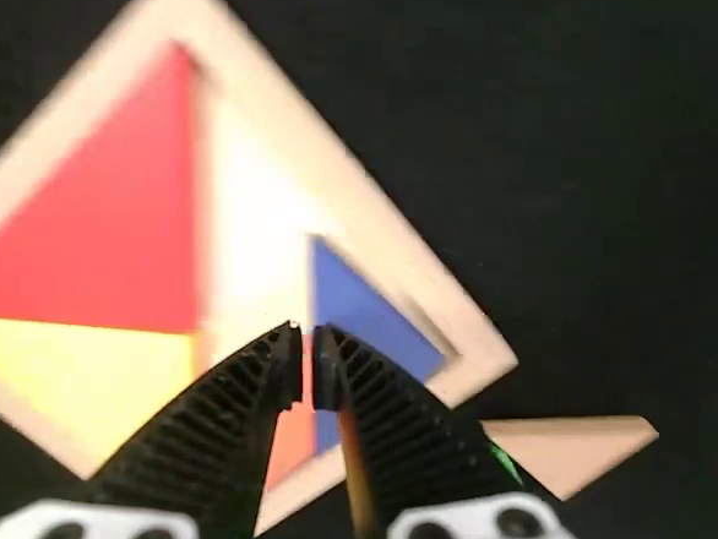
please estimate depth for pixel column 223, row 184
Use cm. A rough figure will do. around 14 cm
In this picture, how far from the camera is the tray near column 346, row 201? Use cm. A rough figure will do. around 14 cm
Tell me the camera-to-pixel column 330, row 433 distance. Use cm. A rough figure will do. around 16 cm
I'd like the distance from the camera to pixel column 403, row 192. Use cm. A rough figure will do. around 14 cm
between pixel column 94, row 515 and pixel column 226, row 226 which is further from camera pixel column 226, row 226
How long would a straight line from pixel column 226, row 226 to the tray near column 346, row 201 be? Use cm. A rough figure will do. around 3 cm
